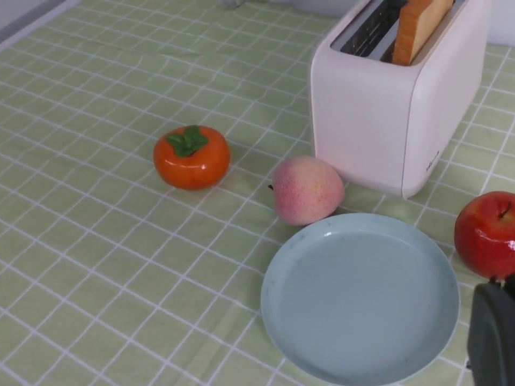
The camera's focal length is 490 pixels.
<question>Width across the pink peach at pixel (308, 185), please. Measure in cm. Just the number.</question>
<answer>7.5</answer>
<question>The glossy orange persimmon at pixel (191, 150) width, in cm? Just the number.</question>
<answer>8.9</answer>
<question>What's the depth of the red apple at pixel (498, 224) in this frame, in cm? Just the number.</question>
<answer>43.2</answer>
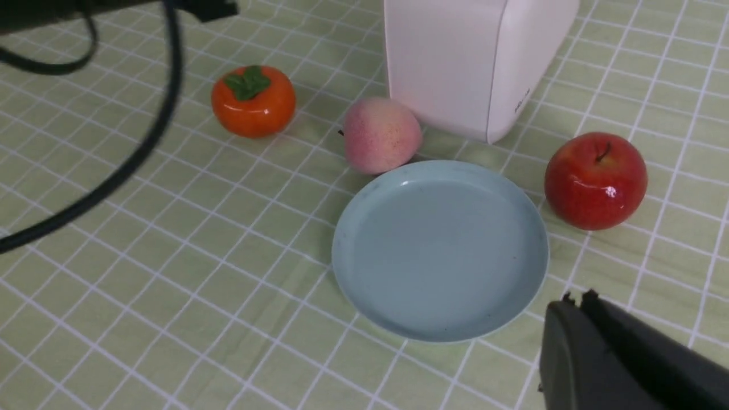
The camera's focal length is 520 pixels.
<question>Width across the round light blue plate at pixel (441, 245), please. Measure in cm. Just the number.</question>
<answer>18.6</answer>
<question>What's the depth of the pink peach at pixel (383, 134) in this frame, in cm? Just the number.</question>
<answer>47.4</answer>
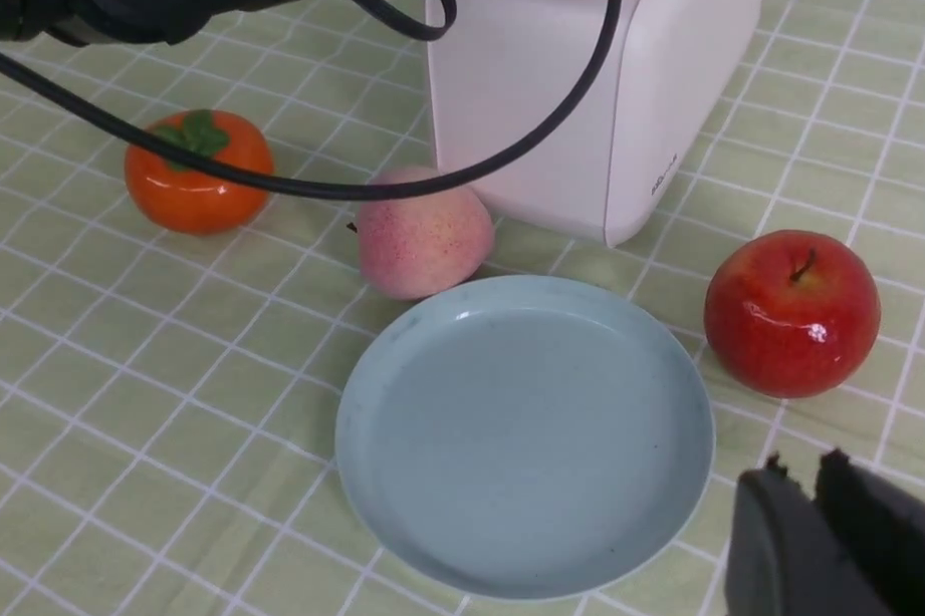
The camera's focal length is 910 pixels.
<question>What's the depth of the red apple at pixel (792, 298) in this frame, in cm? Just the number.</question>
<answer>41.8</answer>
